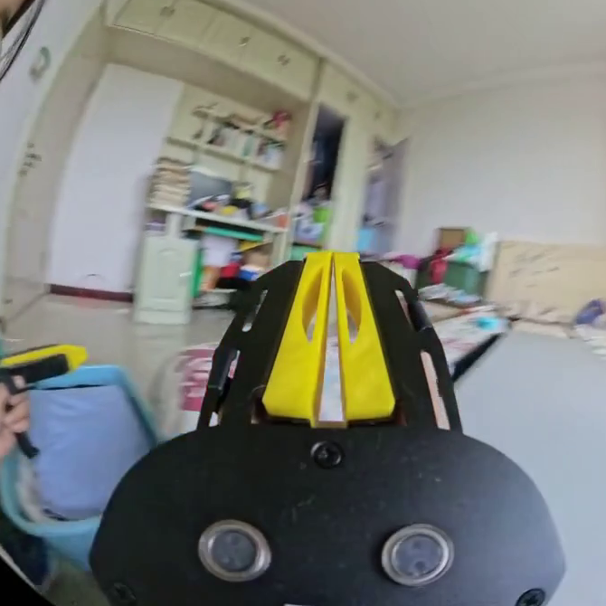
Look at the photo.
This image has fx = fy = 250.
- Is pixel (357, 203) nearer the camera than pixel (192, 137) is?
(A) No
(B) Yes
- (A)
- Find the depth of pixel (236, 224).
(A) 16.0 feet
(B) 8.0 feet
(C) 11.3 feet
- (B)
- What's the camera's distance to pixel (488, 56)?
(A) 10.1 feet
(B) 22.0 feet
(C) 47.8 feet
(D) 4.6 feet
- (D)
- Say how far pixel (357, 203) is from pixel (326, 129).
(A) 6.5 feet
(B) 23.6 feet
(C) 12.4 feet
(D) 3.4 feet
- (D)
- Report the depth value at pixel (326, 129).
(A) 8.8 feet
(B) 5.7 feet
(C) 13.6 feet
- (A)
